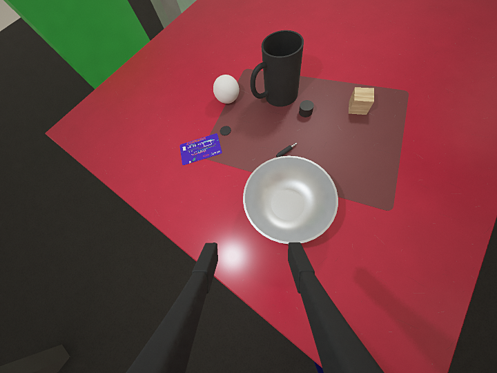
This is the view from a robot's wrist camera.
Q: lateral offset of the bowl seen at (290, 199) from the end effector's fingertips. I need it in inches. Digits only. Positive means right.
+2.7

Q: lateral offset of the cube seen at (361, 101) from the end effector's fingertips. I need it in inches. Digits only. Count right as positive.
+8.0

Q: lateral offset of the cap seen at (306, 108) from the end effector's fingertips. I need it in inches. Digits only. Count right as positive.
+4.3

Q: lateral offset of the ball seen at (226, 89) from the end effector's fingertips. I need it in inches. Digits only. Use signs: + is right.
-2.1

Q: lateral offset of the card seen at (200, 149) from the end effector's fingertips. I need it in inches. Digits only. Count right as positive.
-4.3

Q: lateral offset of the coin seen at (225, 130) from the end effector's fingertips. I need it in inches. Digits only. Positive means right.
-2.3

